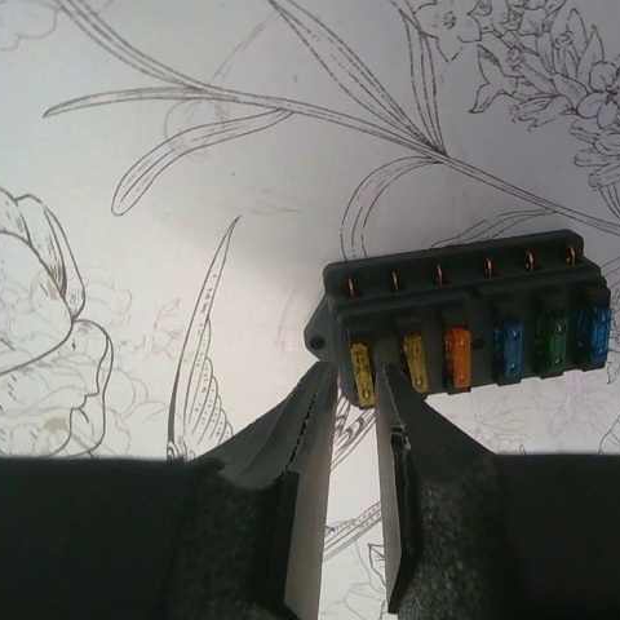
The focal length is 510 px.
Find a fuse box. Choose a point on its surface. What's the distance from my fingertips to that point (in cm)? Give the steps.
Where the fingertips would meet: at (343, 374), depth ≈ 14.9 cm
Fuse box: at (509, 310), depth ≈ 16.2 cm
Ahead = object depth - fingertip depth = 16.2 - 14.9 = 1.3 cm
Right of the fingertips ≈ 5.2 cm
Down from the fingertips ≈ -1.9 cm
Total distance = √(ahead² + right² + down²) = √(1.3² + 5.2² + (-1.9)²) = 5.7 cm
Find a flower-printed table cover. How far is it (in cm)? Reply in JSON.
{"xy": [162, 168], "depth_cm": 16.2}
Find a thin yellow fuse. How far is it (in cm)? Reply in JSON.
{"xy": [361, 358], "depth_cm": 16.2}
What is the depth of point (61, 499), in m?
0.033
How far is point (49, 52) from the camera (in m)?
0.147
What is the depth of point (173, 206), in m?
0.167
